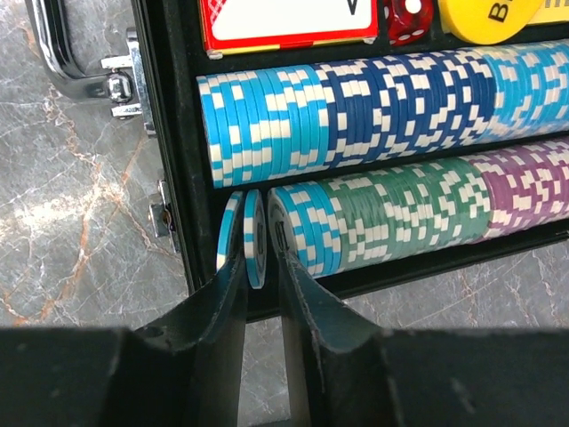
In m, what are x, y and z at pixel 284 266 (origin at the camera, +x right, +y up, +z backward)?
(0.000, -0.018, -0.131)

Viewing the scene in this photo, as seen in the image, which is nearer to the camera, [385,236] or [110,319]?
[385,236]

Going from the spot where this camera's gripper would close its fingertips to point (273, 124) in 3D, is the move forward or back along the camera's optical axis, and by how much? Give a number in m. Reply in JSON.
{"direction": "back", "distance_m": 0.025}

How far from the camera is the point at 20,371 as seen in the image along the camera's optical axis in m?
0.031

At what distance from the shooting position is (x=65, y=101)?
0.145 metres

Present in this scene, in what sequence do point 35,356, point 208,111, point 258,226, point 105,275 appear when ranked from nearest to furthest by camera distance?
point 35,356, point 208,111, point 258,226, point 105,275

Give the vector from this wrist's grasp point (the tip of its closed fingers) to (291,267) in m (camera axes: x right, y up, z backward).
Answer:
(0.010, 0.001, 0.028)

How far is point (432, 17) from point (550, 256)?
0.182m

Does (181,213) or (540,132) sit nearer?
(181,213)

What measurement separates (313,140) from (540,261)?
0.202 metres

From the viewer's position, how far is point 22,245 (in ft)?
0.506

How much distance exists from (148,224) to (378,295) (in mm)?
130

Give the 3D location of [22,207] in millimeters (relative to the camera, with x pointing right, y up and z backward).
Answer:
(-107, 2, -150)

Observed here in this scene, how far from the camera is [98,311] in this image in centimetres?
17.1

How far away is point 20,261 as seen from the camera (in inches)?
6.12

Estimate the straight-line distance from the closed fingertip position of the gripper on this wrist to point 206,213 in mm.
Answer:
30

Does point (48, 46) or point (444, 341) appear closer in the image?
point (444, 341)

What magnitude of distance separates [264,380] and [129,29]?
18.0 cm

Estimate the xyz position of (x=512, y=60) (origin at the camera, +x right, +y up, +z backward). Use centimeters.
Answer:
(8.8, 5.9, -15.1)

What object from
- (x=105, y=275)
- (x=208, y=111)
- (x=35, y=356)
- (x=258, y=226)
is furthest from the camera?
(x=105, y=275)

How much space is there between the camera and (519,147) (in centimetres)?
17.8

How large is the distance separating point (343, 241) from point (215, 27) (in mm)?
87

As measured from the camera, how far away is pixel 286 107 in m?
0.125

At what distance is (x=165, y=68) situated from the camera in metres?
0.120

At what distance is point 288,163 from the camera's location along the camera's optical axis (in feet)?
0.437

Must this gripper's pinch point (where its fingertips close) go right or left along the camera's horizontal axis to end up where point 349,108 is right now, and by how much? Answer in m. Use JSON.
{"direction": "right", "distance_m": 0.030}
